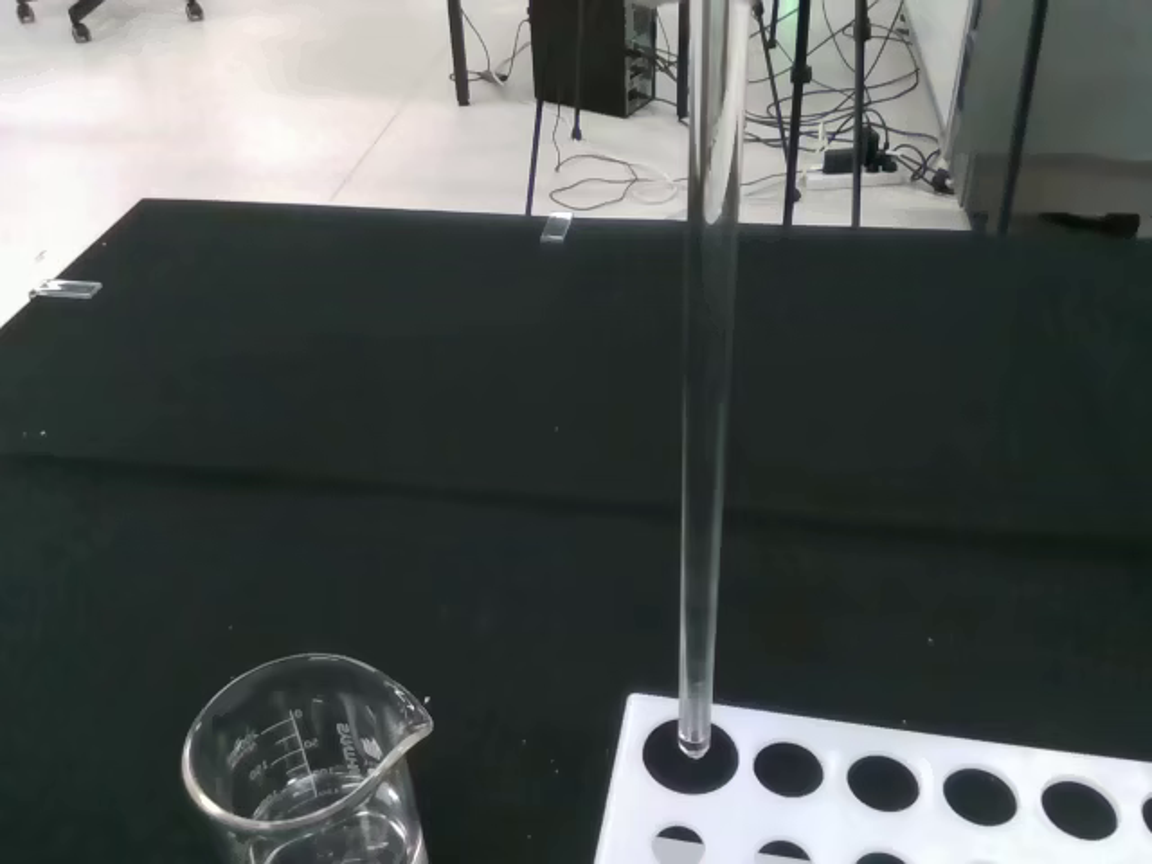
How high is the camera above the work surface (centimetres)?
38.1 cm.
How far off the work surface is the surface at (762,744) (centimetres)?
7.4 cm.
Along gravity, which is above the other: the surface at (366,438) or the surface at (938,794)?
The surface at (938,794).
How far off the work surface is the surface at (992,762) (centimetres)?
7.1 cm.
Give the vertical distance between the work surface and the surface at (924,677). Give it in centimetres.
0.0 cm.
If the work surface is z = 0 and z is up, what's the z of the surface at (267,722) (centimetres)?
7.5 cm.
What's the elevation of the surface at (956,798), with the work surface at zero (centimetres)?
7.1 cm.
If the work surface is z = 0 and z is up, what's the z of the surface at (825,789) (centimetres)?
7.3 cm.
